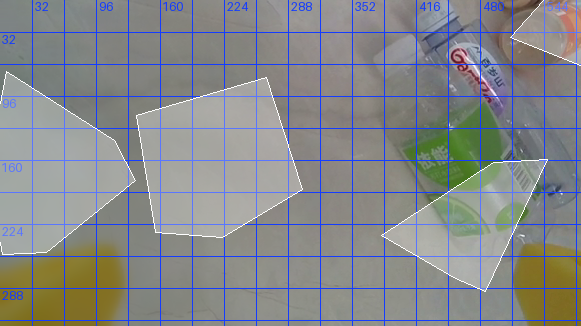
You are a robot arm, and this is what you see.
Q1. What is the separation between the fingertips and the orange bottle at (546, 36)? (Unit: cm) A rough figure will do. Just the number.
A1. 36

